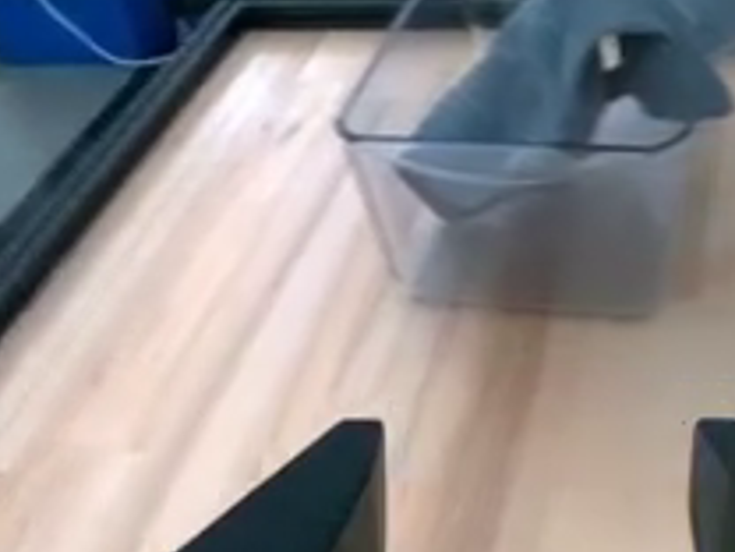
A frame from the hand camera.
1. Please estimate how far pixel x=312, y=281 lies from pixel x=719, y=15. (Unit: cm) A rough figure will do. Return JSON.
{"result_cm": 24}
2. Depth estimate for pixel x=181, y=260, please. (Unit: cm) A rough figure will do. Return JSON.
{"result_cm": 63}
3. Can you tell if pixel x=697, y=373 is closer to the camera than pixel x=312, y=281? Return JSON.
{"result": true}
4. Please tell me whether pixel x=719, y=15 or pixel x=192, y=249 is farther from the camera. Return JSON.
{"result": "pixel x=192, y=249"}
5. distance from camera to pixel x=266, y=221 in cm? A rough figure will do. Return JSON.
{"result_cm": 64}
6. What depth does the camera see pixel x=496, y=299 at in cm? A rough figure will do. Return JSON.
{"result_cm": 54}
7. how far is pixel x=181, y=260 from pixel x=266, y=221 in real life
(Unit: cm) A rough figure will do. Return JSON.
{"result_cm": 5}
